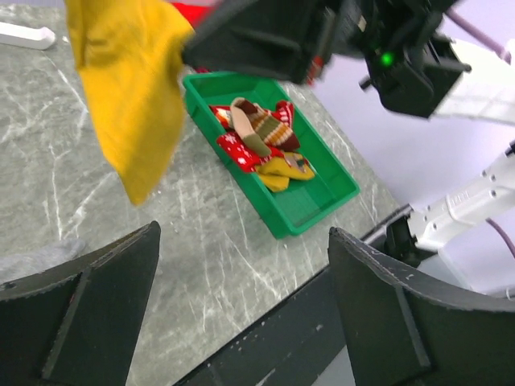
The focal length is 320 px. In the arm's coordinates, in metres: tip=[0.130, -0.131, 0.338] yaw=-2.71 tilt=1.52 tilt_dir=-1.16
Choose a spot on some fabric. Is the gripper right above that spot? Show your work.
Fabric: at (127, 42)
Spot straight below the gripper: (124, 347)
Offset right in the image ≈ -0.080 m
Offset up in the image ≈ 0.099 m
Image right, in the arm's axes = (cos(yaw), sin(yaw)) = (cos(-2.71), sin(-2.71)) = (-0.908, -0.418)
Image up, in the arm's axes = (-sin(yaw), cos(yaw)) = (0.418, -0.908)
Move = offset right * image right + offset up * image up = -0.080 * (-0.908, -0.418) + 0.099 * (0.418, -0.908) = (0.114, -0.056) m
New position = tip + move = (0.130, -0.131) + (0.114, -0.056) = (0.244, -0.187) m
Length of the move = sqrt(0.114^2 + (-0.056)^2) = 0.127 m
Lined up (within 0.02 m)? 0.127 >= 0.02, so no
